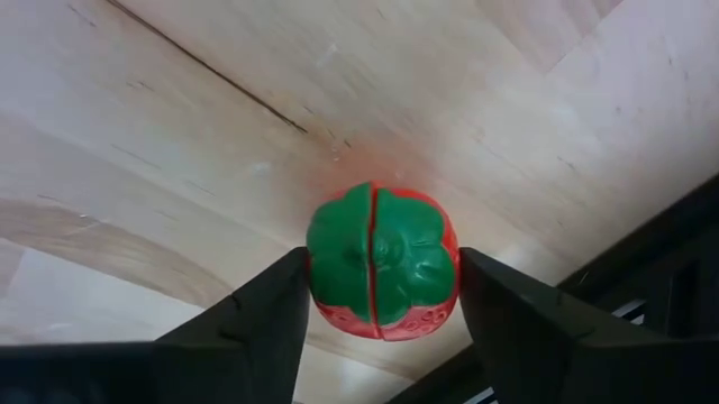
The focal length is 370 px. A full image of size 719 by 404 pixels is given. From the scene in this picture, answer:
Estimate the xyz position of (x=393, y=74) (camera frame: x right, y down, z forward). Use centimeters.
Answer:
(0.9, -3.2, 9.5)

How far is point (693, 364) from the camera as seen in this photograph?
41 mm

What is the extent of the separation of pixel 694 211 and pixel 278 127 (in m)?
0.148

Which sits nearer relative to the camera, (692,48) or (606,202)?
(692,48)

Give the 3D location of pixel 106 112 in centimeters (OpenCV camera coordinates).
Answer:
(-6.4, -2.2, 9.2)

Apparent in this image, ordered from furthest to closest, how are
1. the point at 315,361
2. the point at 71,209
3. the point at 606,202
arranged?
the point at 315,361, the point at 606,202, the point at 71,209

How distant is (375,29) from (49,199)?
10.3 centimetres

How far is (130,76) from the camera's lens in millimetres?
87

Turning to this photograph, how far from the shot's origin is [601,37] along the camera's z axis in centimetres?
9.5

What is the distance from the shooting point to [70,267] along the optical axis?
0.120 m

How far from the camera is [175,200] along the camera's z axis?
109 millimetres

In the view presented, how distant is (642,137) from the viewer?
116 millimetres

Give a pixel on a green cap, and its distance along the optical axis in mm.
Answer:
(382, 260), 90 mm

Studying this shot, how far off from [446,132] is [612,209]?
7.7 cm

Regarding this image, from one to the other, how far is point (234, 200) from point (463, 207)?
75 millimetres

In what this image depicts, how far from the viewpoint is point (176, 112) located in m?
0.094

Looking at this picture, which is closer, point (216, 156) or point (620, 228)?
point (216, 156)

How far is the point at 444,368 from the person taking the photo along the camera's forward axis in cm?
18.1
